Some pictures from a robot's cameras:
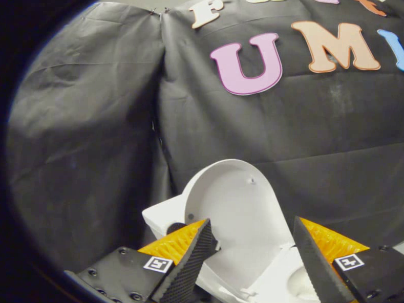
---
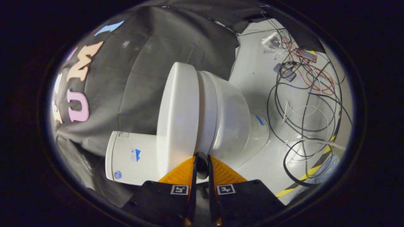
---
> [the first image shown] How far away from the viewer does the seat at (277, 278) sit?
around 30.8 cm
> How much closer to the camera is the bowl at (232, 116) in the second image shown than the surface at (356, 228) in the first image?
27.4 cm
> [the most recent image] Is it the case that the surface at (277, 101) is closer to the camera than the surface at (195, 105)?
no
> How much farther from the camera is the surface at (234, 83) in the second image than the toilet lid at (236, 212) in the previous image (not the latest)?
25.7 cm
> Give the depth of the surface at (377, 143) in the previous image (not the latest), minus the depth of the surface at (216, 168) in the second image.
27.9 cm
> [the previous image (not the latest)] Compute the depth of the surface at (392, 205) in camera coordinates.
around 33.2 cm
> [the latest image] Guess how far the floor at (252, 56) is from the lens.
around 51.7 cm
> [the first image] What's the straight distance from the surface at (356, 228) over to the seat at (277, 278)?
around 50.5 cm
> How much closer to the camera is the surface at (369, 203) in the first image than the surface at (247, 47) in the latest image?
14.5 cm
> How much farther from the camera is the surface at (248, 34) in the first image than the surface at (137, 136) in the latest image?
9.7 cm
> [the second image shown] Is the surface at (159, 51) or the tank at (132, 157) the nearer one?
the tank at (132, 157)
